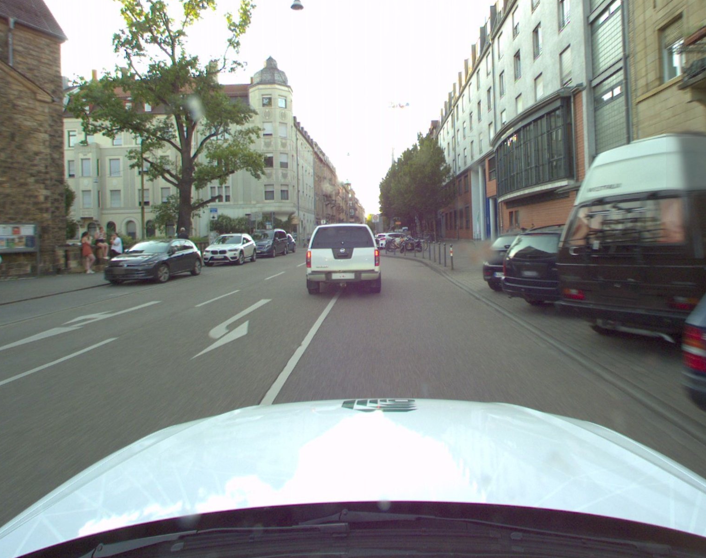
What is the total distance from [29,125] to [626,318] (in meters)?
20.1

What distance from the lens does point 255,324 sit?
306 inches

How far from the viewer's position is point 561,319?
7114 millimetres

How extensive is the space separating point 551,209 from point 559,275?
754 inches

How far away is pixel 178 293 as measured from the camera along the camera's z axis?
1255 centimetres

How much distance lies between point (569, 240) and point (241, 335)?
4.87m

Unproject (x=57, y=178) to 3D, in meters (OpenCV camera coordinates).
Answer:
(-13.45, -4.63, 20.78)

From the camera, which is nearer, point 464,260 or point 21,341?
point 21,341

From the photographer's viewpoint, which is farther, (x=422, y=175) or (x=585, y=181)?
(x=422, y=175)

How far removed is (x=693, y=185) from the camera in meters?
4.56

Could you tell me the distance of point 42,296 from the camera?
1246cm

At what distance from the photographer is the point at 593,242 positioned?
5521mm

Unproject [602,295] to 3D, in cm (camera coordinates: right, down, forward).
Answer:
(301, 18, 529)

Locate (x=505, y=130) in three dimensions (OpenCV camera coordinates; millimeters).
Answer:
(9415, -8959, 26196)

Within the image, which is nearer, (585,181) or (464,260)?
(585,181)

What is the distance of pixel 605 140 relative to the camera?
1756 cm

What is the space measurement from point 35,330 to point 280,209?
44.2m

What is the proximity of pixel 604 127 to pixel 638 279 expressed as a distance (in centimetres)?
1582

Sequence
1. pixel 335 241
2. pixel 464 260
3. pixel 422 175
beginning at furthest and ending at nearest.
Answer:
pixel 422 175 > pixel 464 260 > pixel 335 241

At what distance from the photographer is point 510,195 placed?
1063 inches

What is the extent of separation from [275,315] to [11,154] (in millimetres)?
14285

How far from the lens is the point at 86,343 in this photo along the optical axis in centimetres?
677

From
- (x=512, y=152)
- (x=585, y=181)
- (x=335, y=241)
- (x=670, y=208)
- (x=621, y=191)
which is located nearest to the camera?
(x=670, y=208)
